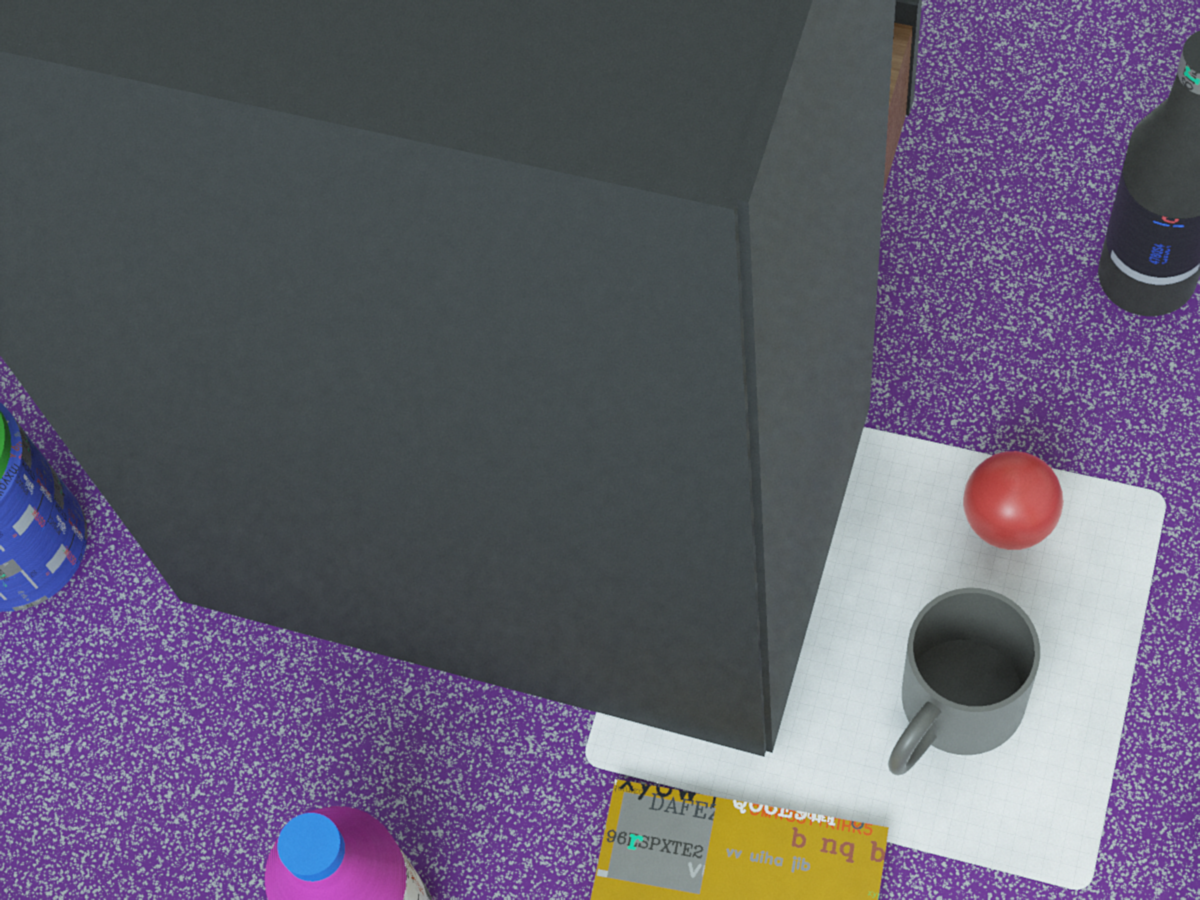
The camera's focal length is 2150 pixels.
The camera sees the bottle at column 340, row 860 at a depth of 40.4 in.
From where the picture was taken, point column 352, row 569 is about 44.4 in away.
From where the picture was taken, the ball at column 1013, row 500 is about 47.5 in away.
Judging by eye, the mug at column 966, row 669 is 48.0 in from the camera.
